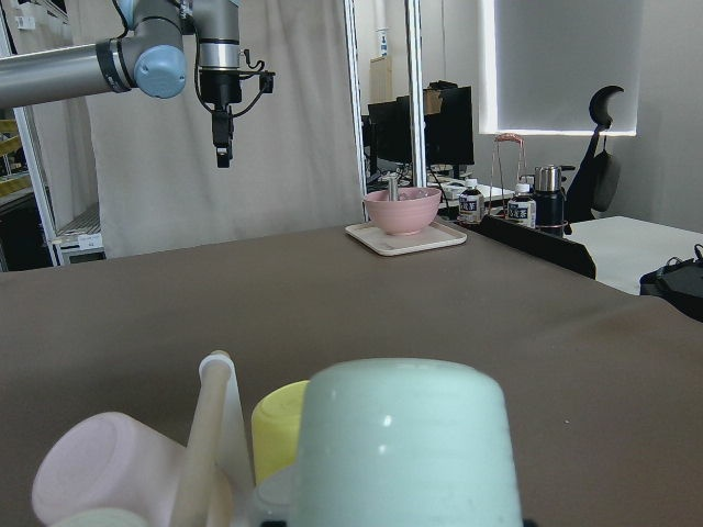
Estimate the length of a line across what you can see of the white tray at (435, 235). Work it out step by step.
True span ~ 26.1 cm
Opposite edges: (356, 238), (466, 238)
Span in the image = 466 - 356 = 110 px
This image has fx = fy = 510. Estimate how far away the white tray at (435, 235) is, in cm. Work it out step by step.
Distance = focal length * true span / span in the image = 510 * 26.1 / 110 = 121.0 cm
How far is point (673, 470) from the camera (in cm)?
42.0
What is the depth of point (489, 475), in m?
0.12
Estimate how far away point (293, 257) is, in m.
1.17
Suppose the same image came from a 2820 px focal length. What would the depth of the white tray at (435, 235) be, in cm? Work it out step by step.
Distance = focal length * true span / span in the image = 2820 * 26.1 / 110 = 669.1 cm
